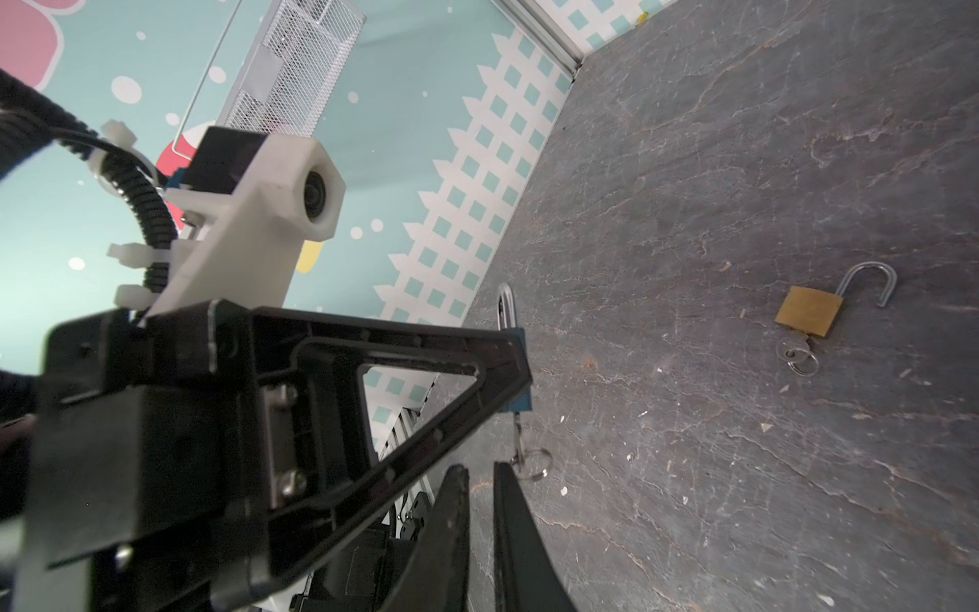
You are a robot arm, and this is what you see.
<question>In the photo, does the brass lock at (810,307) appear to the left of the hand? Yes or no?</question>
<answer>no</answer>
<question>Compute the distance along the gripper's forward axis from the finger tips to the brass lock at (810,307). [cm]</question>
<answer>11.6 cm</answer>
